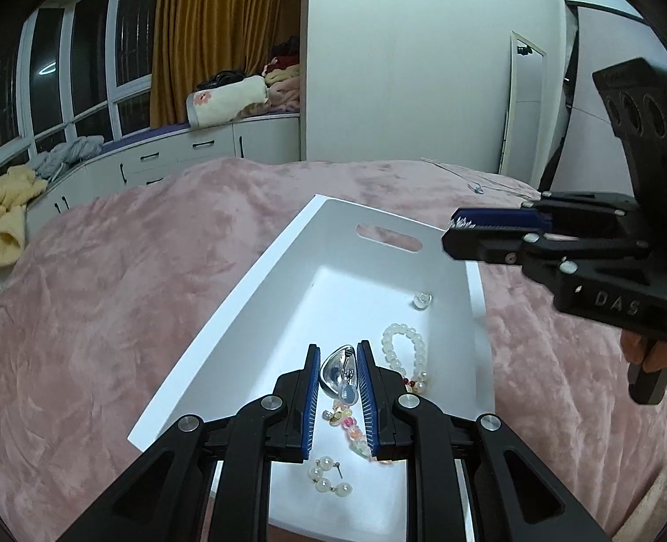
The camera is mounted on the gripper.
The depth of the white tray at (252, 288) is 17.9 cm.
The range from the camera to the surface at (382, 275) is 34.0 cm.
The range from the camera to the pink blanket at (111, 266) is 33.7 cm.
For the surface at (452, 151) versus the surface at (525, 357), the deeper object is the surface at (452, 151).
